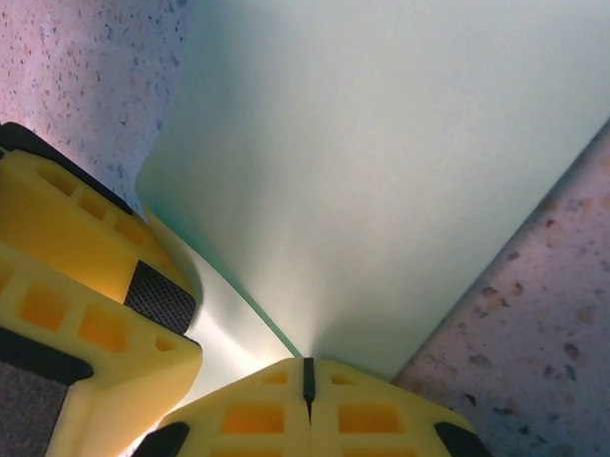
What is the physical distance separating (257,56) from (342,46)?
24 millimetres

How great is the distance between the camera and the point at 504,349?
7.0 cm

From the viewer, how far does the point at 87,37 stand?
0.138 metres

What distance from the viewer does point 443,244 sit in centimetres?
7.5

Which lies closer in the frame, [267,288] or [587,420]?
[587,420]

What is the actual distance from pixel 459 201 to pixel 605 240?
23 mm

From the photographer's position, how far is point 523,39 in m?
0.064

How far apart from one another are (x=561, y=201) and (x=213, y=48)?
0.088 meters

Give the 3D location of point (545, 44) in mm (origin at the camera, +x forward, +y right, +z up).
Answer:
(62, 38, 29)

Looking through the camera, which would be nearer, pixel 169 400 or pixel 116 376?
pixel 116 376

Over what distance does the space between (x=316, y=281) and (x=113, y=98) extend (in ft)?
0.316

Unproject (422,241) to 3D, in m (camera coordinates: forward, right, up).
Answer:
(0.077, 0.023, -0.002)

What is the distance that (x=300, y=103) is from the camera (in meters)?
0.090

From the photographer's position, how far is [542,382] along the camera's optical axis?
0.067 m

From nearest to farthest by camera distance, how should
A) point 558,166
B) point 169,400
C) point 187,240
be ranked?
point 558,166, point 169,400, point 187,240

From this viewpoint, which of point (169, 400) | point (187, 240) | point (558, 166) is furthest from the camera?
point (187, 240)

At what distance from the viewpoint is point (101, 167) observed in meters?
0.141

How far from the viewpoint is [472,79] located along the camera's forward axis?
6.9 centimetres

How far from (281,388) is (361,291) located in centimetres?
2.6

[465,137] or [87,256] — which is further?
[87,256]

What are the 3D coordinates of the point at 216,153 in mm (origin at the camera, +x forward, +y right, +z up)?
(107, -24, 20)

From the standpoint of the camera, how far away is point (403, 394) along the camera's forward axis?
71 mm
